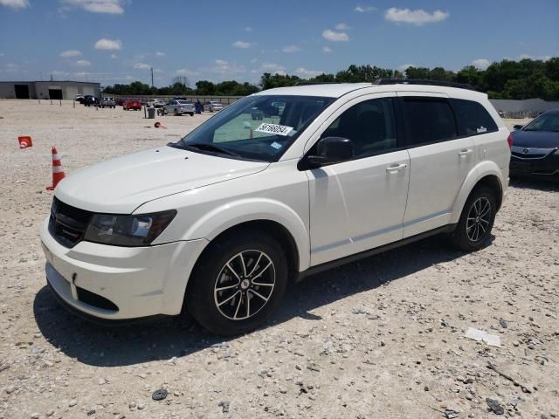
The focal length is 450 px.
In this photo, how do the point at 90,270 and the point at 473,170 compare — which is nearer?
the point at 90,270

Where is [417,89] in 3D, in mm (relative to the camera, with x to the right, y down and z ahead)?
(1424, -1236, 4625)

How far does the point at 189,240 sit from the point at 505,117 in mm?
61538

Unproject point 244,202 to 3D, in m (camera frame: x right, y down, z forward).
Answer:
(-0.26, -0.05, 3.24)

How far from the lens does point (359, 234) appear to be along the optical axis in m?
4.05

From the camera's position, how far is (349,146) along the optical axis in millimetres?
3512

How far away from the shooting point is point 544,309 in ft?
13.3

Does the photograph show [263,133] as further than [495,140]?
No

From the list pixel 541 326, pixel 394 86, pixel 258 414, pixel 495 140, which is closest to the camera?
pixel 258 414

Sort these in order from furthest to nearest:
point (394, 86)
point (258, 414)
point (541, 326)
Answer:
point (394, 86) → point (541, 326) → point (258, 414)

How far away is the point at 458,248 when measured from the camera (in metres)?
5.32

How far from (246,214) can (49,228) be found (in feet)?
5.36

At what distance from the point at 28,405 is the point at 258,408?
139cm

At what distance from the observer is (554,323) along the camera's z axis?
3.81 m

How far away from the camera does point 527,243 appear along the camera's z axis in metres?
5.79

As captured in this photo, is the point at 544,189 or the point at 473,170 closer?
the point at 473,170

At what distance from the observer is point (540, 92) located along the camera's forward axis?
73.9 m

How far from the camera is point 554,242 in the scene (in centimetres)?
580

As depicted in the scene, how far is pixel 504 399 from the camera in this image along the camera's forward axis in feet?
9.33

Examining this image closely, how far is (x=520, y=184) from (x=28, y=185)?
9871mm

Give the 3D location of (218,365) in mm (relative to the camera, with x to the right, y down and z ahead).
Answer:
(-426, 1094, 3154)

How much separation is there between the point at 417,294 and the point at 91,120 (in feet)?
104

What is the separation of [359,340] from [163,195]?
6.06 feet
